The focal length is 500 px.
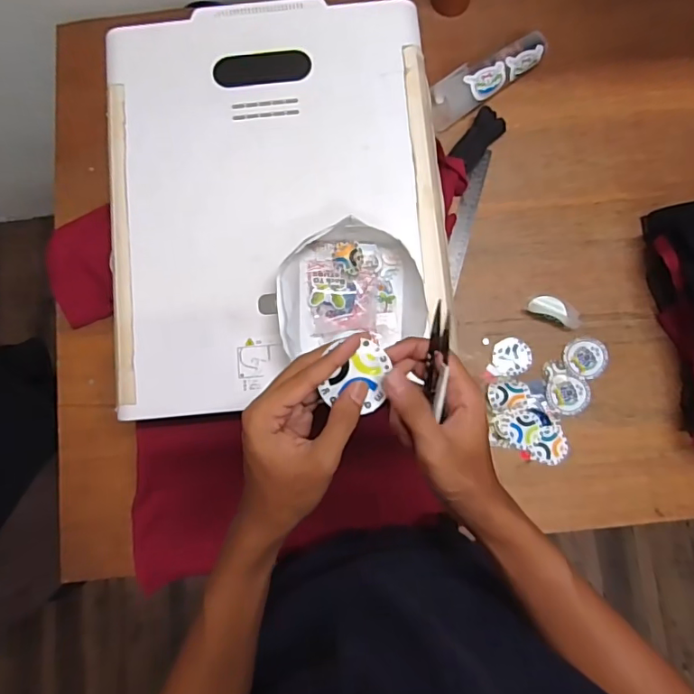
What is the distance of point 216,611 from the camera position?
1.183 ft

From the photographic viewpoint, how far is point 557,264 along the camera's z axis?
76.3 centimetres

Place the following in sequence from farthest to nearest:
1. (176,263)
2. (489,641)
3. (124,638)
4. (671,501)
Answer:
(124,638)
(671,501)
(176,263)
(489,641)

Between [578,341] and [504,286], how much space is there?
131 millimetres

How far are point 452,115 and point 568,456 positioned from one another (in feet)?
1.76

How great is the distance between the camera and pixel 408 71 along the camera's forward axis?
2.036 ft

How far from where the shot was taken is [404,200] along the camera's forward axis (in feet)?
1.97

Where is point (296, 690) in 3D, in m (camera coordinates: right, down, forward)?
(-0.037, 0.246, 0.363)

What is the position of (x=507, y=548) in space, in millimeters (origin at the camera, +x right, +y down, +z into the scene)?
(118, 148, 374)

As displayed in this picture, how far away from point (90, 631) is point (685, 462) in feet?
4.87

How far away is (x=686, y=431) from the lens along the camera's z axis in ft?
2.36

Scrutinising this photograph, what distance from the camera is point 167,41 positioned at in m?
0.63

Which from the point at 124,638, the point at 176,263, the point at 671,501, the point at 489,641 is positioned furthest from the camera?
the point at 124,638

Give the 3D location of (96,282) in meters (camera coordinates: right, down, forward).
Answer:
(-0.383, -0.098, 0.753)

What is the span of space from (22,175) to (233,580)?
1.82 m

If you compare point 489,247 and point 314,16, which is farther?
point 489,247

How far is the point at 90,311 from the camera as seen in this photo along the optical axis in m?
0.75

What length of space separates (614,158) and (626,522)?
0.54m

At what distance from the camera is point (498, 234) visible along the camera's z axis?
30.47 inches

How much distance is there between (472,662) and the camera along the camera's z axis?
33.9 centimetres

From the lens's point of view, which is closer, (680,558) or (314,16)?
(314,16)

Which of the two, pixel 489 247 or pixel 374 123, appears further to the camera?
pixel 489 247

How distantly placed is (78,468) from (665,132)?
1.02 m
